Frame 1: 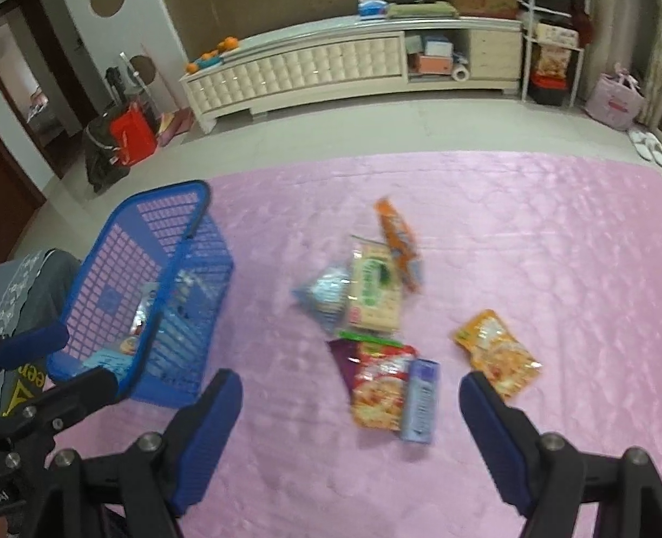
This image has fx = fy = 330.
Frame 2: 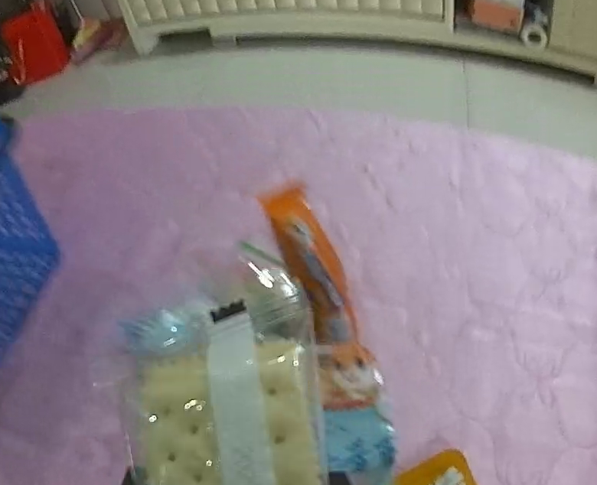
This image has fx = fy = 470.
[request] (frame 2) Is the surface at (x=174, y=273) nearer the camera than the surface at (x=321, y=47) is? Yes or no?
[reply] Yes.
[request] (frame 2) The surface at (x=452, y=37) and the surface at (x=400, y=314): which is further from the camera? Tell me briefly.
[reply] The surface at (x=452, y=37).
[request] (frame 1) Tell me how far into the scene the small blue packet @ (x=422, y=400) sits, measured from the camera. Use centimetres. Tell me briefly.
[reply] 27.0cm.
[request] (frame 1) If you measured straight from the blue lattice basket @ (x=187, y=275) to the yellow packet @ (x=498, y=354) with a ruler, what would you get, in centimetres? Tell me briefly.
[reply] approx 32.3cm
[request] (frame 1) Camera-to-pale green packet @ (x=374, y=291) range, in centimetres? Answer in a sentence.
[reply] I'd estimate 34.7cm.
